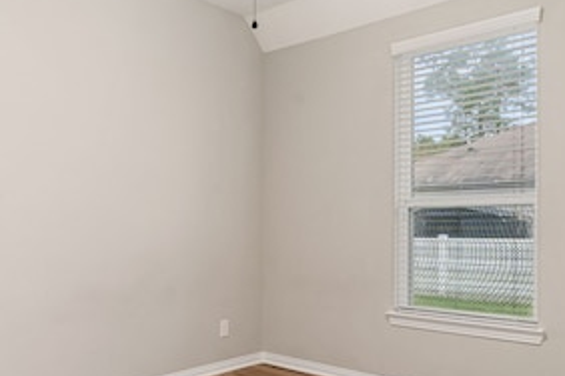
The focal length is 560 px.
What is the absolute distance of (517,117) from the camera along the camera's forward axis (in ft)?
11.1

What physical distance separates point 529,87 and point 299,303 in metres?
2.11

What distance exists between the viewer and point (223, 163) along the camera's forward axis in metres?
4.21

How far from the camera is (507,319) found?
3.30m

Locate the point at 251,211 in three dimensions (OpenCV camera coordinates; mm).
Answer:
(-260, 197, 4419)

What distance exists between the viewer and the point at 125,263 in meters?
3.48

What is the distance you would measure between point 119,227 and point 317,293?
1.55 m

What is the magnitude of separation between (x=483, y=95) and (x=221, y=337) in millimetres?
2433

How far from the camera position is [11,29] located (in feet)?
9.88

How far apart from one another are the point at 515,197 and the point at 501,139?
0.36m

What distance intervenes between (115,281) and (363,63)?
7.37 feet

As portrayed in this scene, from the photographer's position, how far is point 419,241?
12.3ft

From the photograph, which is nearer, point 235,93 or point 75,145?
point 75,145

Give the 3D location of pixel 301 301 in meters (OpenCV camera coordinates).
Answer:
(0.13, 0.87, 4.21)

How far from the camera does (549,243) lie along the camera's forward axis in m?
3.17

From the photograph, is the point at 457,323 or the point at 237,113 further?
the point at 237,113

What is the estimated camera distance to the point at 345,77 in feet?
13.5

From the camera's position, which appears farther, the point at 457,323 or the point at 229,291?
the point at 229,291

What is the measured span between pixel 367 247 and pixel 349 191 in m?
0.42

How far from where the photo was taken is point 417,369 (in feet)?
11.8

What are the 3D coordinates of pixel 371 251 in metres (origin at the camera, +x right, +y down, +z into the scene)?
(0.60, 0.45, 3.88)
